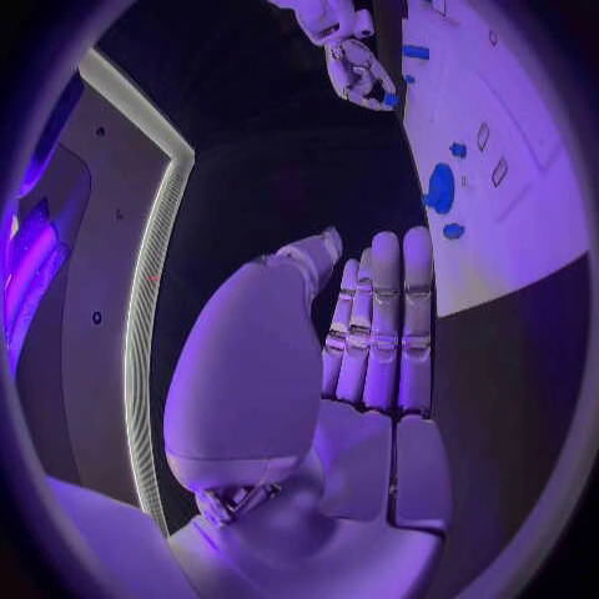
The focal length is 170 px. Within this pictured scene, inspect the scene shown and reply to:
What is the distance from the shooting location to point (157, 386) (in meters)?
0.866

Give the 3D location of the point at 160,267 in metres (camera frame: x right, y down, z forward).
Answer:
(-1.030, -0.183, 0.969)

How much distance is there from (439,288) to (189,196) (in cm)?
144.7

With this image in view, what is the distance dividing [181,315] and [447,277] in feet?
3.705

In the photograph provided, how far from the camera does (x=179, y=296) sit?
0.869 m

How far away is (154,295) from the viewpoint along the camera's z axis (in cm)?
93.4

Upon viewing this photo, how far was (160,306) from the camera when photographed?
0.935 m

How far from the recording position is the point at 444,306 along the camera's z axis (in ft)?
0.691

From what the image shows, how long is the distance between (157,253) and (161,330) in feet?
1.448

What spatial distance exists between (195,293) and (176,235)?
48.2 centimetres

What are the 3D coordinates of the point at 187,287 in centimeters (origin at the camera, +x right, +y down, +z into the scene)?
(-66.2, -5.4, 85.0)

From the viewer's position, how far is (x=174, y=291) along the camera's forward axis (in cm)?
89.4

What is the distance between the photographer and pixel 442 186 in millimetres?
180

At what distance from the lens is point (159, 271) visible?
96.2 cm
